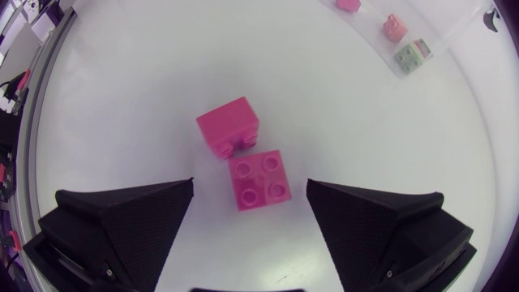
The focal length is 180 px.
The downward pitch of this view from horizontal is 74°.
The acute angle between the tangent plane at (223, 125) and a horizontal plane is 3°.
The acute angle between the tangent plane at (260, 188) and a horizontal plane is 3°.
